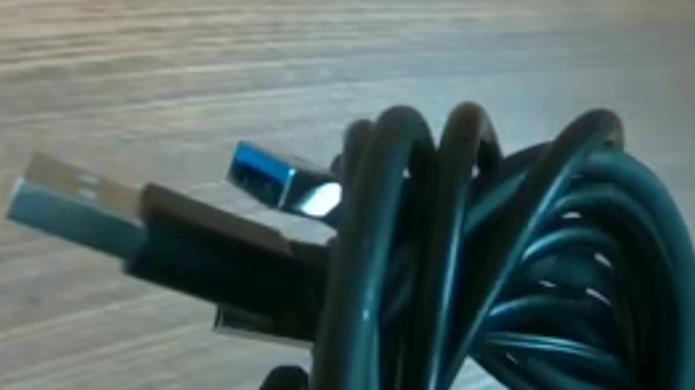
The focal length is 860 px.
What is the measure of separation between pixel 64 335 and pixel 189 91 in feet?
0.298

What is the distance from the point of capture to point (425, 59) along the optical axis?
1.178ft

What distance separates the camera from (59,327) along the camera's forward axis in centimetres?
27.3

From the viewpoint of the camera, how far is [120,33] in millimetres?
292

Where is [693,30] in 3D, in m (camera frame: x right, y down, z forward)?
(0.188, -0.089, 0.456)

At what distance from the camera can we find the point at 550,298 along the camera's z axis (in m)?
0.114

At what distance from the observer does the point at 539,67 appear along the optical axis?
39.3 centimetres

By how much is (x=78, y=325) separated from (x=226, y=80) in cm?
9.8

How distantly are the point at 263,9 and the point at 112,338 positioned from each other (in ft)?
0.425

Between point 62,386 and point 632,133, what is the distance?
28.6 cm

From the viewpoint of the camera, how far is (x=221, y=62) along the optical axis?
31.0 cm

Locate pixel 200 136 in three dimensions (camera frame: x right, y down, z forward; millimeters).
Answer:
(-52, -21, 304)

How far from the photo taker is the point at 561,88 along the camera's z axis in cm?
39.9

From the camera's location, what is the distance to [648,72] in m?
0.434

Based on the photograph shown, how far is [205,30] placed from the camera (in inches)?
12.11

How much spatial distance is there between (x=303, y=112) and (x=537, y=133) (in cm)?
12.0

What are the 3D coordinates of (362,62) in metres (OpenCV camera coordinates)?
(0.006, -0.054, 0.342)
